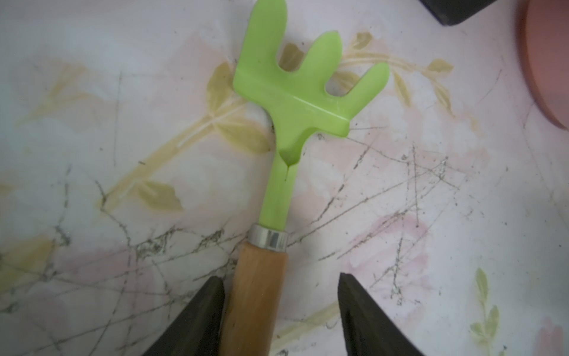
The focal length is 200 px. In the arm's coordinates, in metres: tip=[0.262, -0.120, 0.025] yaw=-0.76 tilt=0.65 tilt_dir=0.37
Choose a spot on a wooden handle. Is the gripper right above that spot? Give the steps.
Wooden handle: at (258, 296)
Where the gripper would land: (281, 286)
Offset right in the picture ≈ -0.013 m
Offset up in the picture ≈ 0.002 m
Picture right, in the arm's axes = (cos(yaw), sin(yaw)) = (cos(-0.76), sin(-0.76)) = (0.725, -0.689)
Picture up, in the arm's axes = (-sin(yaw), cos(yaw)) = (0.689, 0.725)
Move = offset right · picture right + offset up · picture up = -0.013 · (0.725, -0.689) + 0.002 · (0.689, 0.725) = (-0.008, 0.010) m
Goal = tip + move = (0.262, -0.120) + (-0.008, 0.010) = (0.254, -0.110) m
Length of the move = √((-0.008)² + 0.010²) = 0.013 m
Lined up (within 0.02 m)? 0.013 < 0.02, so yes
